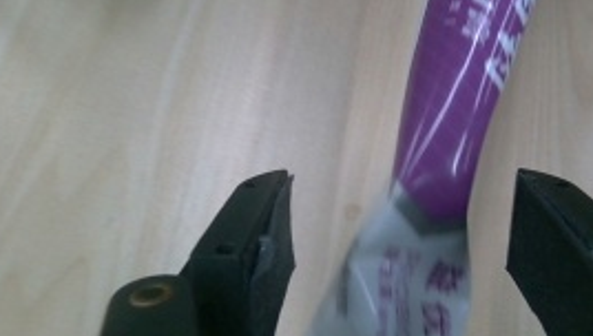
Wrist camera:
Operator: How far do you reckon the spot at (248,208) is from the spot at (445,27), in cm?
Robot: The distance is about 5.1 cm.
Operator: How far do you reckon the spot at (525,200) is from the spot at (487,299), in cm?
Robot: The distance is about 8.3 cm.
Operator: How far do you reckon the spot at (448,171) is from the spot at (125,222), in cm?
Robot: The distance is about 12.4 cm.
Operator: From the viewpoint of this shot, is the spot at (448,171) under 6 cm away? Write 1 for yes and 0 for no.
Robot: 0
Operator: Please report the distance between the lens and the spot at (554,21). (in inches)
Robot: 7.2 in or so.
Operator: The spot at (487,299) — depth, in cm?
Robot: Looks like 15.9 cm.
